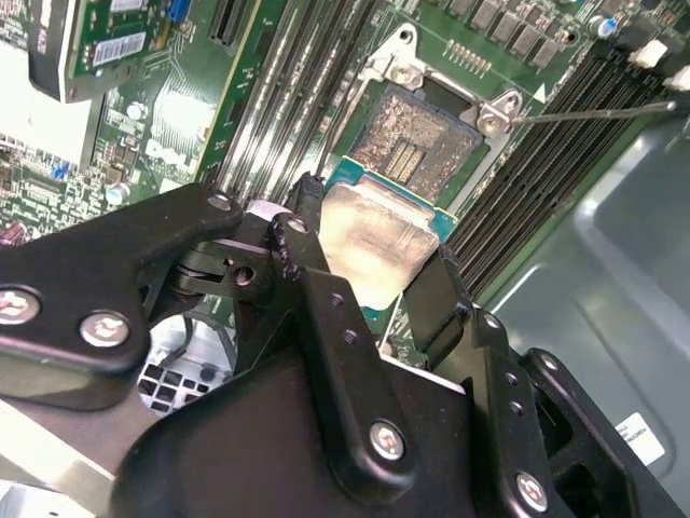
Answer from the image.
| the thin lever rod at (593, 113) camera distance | 14.9 centimeters |
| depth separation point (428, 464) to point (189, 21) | 10.5 centimeters |
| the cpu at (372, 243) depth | 14.3 centimeters |
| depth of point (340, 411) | 6.3 centimeters |
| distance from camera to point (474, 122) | 19.4 centimeters |
